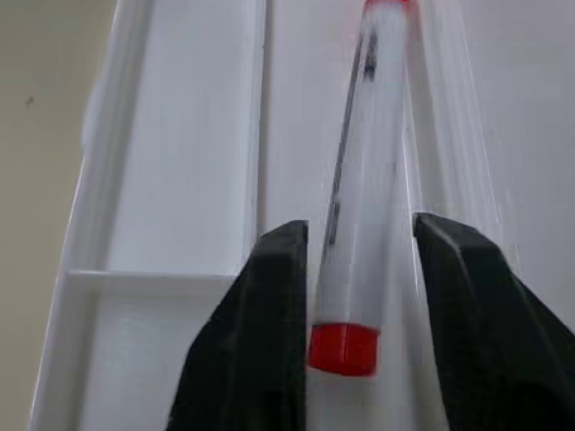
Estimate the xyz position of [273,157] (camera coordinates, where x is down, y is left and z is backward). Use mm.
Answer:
(-16, 4, -137)

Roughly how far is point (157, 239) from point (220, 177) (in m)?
0.023

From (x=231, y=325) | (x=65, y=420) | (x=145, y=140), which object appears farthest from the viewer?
(x=145, y=140)

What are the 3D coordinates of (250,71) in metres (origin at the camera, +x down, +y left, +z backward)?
(-0.043, 0.011, -0.146)

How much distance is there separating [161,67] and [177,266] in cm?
5.8

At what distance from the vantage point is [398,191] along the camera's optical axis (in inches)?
5.30

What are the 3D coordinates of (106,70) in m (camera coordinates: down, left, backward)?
(-0.040, 0.050, -0.138)

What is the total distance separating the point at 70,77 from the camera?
136mm

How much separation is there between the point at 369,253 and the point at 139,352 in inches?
2.19

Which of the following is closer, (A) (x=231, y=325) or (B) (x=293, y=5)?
(A) (x=231, y=325)

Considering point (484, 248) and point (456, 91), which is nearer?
point (484, 248)

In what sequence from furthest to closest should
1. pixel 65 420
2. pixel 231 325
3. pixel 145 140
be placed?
pixel 145 140, pixel 65 420, pixel 231 325

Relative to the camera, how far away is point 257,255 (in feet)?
0.276

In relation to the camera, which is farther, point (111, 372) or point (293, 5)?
point (293, 5)

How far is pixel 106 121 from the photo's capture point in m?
0.133

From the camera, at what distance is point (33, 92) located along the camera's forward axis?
0.133m

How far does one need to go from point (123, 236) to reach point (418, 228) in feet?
0.233

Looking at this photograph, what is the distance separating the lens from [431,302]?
85 millimetres

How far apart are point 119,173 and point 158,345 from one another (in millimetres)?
44

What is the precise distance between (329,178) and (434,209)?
3.0cm

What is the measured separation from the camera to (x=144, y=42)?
144 mm

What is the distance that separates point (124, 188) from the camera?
0.127 m

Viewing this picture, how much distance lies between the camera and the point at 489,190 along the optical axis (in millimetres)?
135
